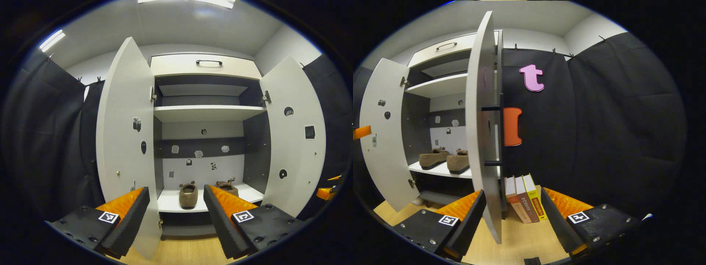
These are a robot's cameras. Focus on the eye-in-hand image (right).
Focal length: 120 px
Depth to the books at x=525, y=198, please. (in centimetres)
42.6 cm.
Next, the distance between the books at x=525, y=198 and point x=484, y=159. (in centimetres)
37.0 cm.
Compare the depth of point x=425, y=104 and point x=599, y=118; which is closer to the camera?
Point x=425, y=104.
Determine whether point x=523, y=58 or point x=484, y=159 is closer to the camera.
Point x=484, y=159.
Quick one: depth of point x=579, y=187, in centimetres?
99.5 cm.
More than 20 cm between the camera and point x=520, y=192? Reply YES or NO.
YES.
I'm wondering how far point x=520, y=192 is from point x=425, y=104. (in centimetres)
83.6 cm.
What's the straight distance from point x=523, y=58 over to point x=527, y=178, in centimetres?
108.9 cm.
